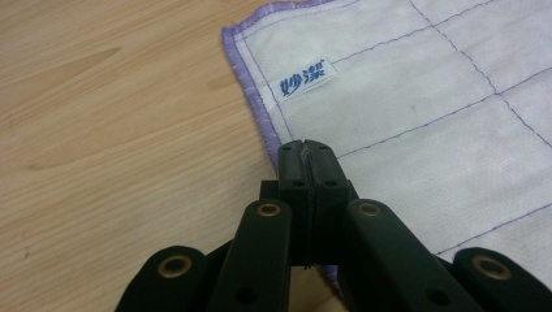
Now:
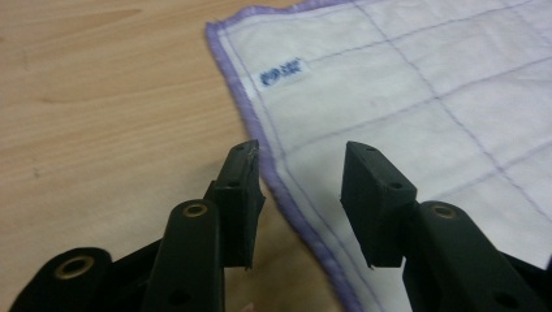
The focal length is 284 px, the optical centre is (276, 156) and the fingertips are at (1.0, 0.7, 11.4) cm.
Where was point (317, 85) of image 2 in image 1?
[345, 89]
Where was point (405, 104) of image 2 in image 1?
[454, 106]
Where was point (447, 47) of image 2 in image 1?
[512, 25]
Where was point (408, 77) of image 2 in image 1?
[458, 70]
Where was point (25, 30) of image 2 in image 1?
[10, 92]
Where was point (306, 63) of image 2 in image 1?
[332, 64]
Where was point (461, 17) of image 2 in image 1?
out of view
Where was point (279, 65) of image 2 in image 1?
[301, 70]
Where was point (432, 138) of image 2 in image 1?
[491, 148]
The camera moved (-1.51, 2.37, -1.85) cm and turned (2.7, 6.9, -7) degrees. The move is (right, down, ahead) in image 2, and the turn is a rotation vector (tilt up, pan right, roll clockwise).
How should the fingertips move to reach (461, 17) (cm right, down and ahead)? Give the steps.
In image 1: out of view, so can't triangulate
Estimated depth ≈ 18.2 cm
Right of the camera ≈ 12.0 cm
Down from the camera ≈ -9.0 cm
Offset = (right, down, depth) - fingertips = (12.0, -9.0, 18.2) - (1.0, 0.7, 11.4) = (11.0, -9.7, 6.8) cm
Between the fingers? no
